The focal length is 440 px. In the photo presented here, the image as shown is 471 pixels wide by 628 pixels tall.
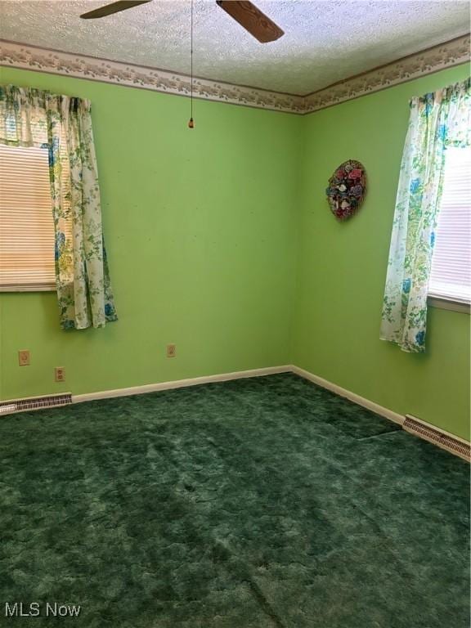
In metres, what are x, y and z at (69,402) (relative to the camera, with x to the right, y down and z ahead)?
(-1.33, 0.71, 3.56)

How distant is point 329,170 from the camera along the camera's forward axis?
12.8ft

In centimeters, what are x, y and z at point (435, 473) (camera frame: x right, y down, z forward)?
(120, 96, 268)

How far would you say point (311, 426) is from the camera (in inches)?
129

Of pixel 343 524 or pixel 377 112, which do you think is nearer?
pixel 343 524

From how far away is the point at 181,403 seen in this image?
364 centimetres

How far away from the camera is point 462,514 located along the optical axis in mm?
2293

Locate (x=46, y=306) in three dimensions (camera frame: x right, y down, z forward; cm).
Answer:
(-145, -6, 340)

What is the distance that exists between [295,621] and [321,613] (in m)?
0.11

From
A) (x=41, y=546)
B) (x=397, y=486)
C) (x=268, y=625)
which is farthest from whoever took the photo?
(x=397, y=486)

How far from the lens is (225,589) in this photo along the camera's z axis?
179cm

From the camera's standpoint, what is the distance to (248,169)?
4012 millimetres

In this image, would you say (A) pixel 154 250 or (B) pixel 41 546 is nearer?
(B) pixel 41 546

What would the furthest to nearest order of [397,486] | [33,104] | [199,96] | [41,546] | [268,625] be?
[199,96] > [33,104] > [397,486] > [41,546] > [268,625]

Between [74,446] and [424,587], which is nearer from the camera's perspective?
[424,587]

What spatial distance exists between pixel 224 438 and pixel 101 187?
83.1 inches

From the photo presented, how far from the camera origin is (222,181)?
3.92m

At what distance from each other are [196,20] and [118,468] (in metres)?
2.67

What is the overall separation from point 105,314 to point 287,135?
2.33 m

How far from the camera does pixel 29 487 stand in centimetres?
242

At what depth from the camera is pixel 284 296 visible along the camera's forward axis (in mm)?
4402

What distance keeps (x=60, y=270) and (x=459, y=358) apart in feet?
9.36

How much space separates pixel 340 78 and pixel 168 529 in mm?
3469
